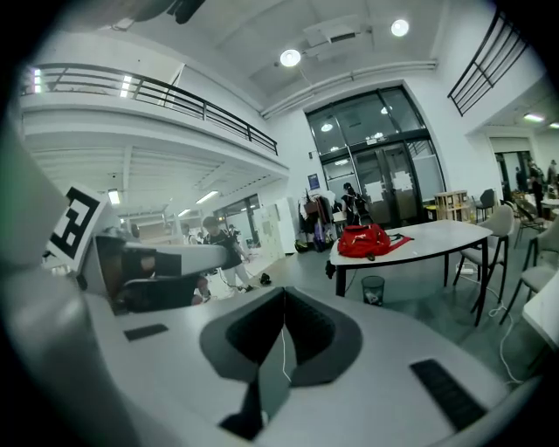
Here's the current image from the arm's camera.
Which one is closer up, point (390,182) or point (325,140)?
point (390,182)
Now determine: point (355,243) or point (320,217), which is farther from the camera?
point (320,217)
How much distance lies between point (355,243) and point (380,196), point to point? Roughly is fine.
3.3 m
